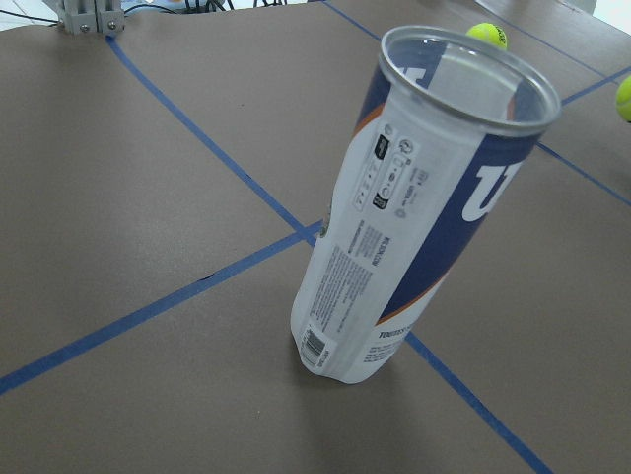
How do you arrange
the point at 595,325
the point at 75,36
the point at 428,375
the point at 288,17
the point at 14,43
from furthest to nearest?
the point at 288,17 > the point at 75,36 > the point at 14,43 > the point at 595,325 > the point at 428,375

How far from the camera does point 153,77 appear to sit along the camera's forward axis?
50.8 cm

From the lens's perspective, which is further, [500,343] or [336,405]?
[500,343]

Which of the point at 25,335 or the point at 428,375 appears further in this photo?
the point at 428,375

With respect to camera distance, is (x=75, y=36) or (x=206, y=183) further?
(x=75, y=36)

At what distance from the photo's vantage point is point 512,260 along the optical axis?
43.8 cm

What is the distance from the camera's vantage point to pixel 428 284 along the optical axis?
22.9 centimetres

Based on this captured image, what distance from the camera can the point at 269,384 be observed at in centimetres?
29.8

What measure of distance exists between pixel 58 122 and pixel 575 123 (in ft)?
2.24

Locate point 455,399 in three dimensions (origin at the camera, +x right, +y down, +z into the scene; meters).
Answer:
(0.098, 0.113, 0.321)

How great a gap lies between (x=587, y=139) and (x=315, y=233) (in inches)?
19.21

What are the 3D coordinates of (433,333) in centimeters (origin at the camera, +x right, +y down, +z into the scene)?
(9.2, 7.3, 35.7)

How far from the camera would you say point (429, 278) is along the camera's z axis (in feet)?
0.74

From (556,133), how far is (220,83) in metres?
0.47

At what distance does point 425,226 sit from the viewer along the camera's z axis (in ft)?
0.64

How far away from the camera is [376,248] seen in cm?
21.1

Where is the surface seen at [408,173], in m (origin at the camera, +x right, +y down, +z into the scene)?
(0.037, -0.026, 0.179)

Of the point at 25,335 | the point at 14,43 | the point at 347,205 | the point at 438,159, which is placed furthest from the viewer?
the point at 14,43

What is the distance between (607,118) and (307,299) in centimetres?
69.4

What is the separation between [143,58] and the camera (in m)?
0.53

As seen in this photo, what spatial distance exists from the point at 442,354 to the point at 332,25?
0.57 meters

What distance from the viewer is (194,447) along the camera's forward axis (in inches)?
10.31

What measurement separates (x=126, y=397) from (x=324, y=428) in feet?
0.40
